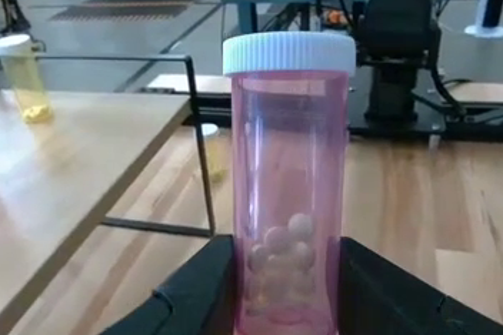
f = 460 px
Question: Shift the hand to face the pink bottle located at column 289, row 67: how much over and up or down? No need to be exact.
Answer: Left by 2 mm / up by 45 mm

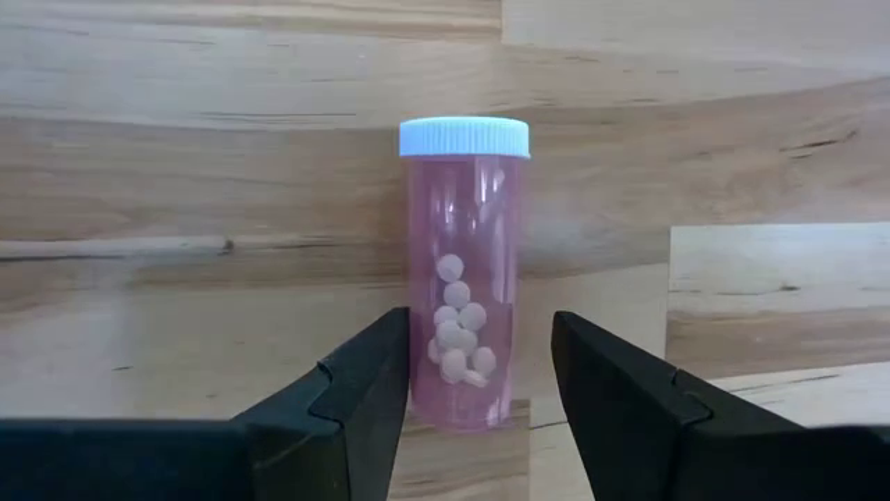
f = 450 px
Question: Shift the hand to face the pink medicine bottle located at column 465, row 152: how much over and up or down? No need to be exact.
Answer: Left by 7 mm / up by 43 mm

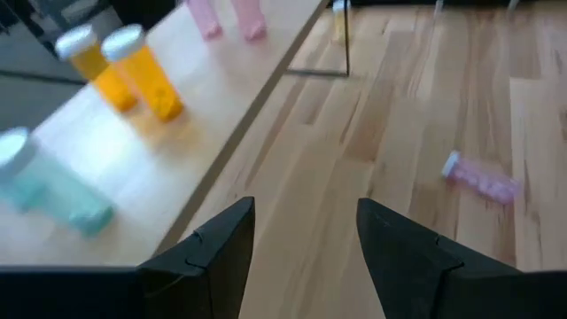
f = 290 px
Question: Shift the hand to face the white cap located at column 125, row 41: how much over and up or down? No need to be exact.
Answer: Left by 109 mm / up by 65 mm

